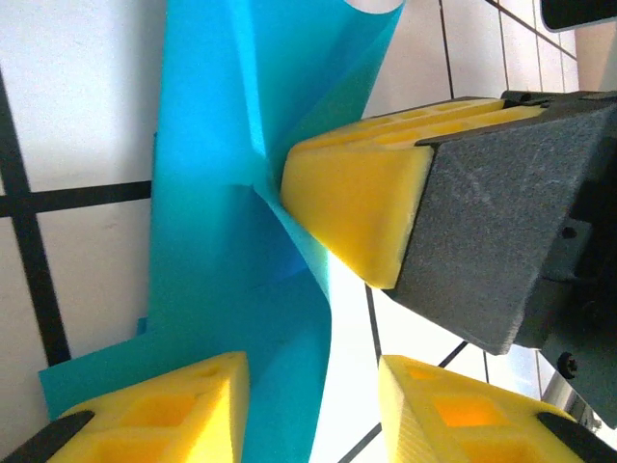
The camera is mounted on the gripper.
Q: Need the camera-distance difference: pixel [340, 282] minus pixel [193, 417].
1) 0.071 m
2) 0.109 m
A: 1
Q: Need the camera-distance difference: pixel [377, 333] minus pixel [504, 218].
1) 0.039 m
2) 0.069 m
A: 2
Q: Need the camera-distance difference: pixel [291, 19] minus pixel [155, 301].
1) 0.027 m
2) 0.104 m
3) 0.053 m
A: 1
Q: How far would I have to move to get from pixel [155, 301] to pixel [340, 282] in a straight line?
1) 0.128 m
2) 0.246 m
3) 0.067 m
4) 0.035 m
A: 3
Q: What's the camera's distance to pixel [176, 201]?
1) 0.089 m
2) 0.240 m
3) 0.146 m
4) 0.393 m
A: 1
